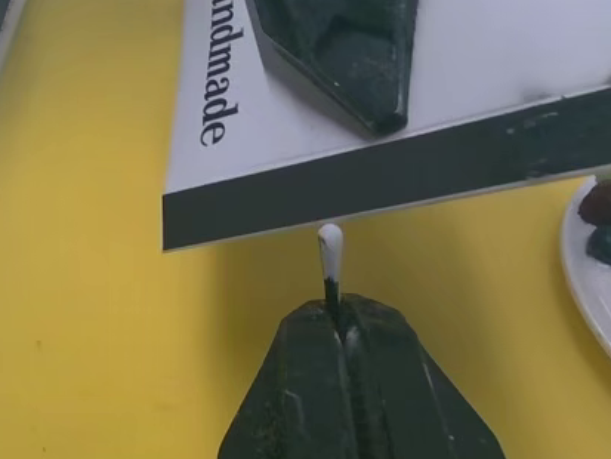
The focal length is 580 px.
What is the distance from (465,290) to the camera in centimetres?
17.8

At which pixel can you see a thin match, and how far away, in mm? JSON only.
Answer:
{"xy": [329, 259], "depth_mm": 119}

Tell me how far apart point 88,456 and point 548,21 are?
0.411ft

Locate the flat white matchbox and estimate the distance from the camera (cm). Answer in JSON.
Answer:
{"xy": [434, 65], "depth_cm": 10.0}

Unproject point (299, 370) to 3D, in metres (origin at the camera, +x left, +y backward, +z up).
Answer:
(0.001, -0.072, -0.018)

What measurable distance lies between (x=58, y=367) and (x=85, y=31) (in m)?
0.151

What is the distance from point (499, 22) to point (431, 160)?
2.7 centimetres

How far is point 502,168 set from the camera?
0.090 metres

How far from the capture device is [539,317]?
177 millimetres

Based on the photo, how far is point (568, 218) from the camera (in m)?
0.191

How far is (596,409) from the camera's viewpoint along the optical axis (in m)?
0.160

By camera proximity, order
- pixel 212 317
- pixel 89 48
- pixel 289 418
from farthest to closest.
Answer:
pixel 89 48
pixel 212 317
pixel 289 418

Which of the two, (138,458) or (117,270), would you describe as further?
(117,270)

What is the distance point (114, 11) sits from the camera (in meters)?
0.247

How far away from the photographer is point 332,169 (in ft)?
0.331

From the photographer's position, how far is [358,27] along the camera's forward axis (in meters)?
0.102

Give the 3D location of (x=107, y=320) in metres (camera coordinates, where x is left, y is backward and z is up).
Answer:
(0.052, -0.149, -0.024)

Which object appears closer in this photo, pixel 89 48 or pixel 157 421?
pixel 157 421

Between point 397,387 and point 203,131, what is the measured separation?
0.221 feet
